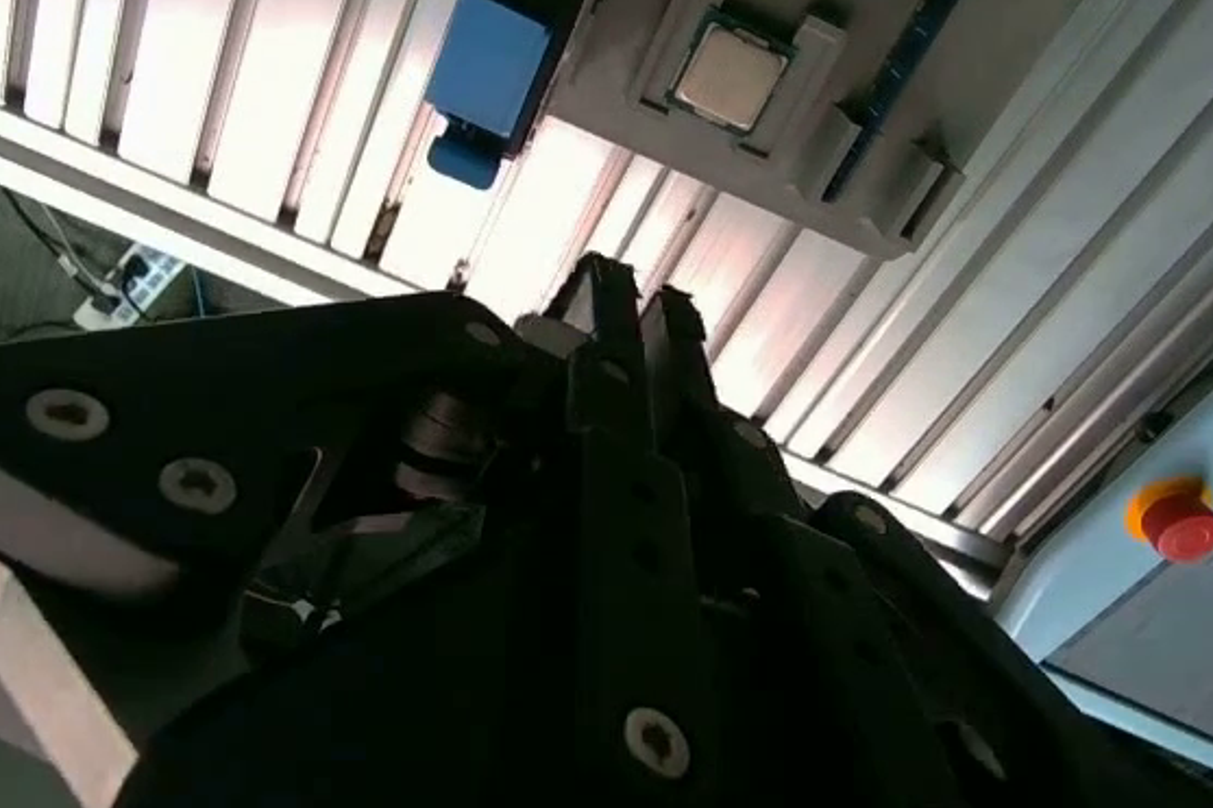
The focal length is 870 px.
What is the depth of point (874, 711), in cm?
7.7
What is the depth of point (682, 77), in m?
0.322
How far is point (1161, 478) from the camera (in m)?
0.380
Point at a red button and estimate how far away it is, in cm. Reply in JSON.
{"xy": [1181, 528], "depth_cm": 37.0}
